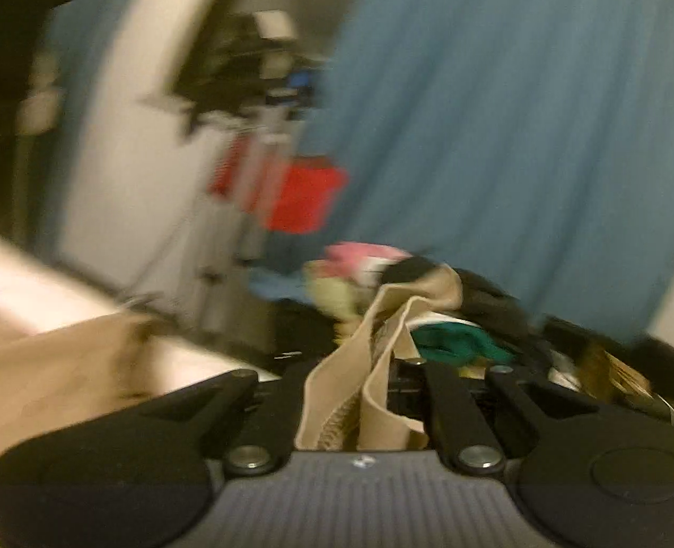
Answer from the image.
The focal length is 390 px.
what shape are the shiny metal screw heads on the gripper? they're round.
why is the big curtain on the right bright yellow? it's not yellow, it's blue
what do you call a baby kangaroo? a joey
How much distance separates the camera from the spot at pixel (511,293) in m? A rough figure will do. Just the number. 1.5
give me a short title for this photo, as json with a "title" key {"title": "gripper holding a piece of tan fabric in a cluttered room"}
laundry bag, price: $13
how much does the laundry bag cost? it costs $13.
